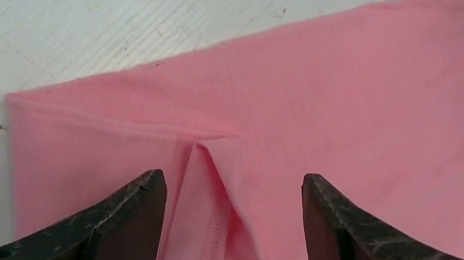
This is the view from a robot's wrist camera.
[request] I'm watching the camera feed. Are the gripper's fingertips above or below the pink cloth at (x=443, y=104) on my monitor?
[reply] In the photo, the gripper's fingertips are below the pink cloth at (x=443, y=104).
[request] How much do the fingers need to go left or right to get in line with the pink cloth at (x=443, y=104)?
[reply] For the pink cloth at (x=443, y=104): 12.9 centimeters to the right.
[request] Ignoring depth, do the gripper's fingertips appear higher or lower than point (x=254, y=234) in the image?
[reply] In the image, the gripper's fingertips appear higher than point (x=254, y=234).
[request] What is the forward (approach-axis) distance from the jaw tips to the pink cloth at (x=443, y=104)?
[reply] 10.1 centimeters from the fingertips.
